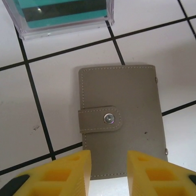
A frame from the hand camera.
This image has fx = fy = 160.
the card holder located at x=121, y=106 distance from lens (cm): 16.2
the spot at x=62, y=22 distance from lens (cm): 17.6
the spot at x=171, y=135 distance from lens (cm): 16.7
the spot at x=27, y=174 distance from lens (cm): 6.6
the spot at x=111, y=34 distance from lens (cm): 18.6
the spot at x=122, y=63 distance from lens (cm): 18.0
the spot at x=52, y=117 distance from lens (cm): 16.6
